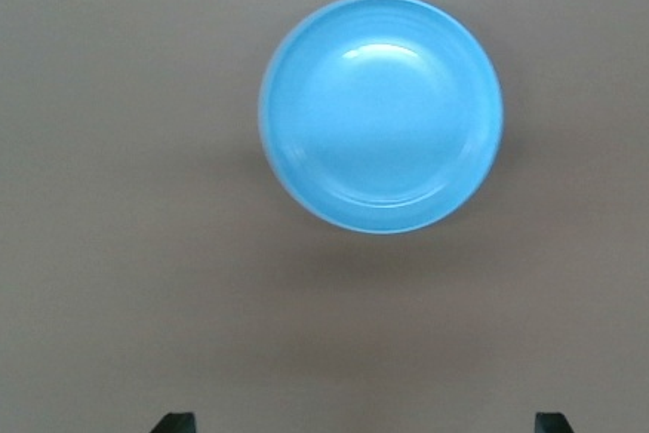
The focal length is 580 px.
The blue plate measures 198 millimeters across.
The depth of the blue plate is 490 millimeters.
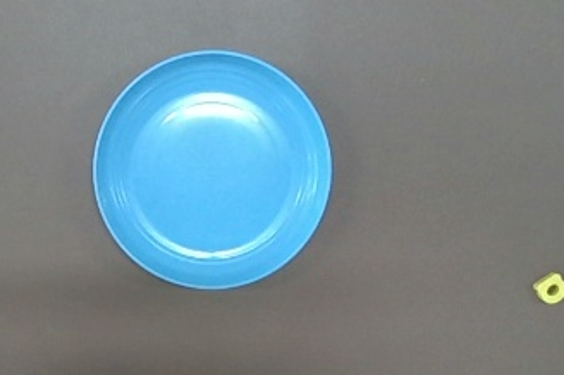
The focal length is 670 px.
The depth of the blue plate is 569 millimeters.
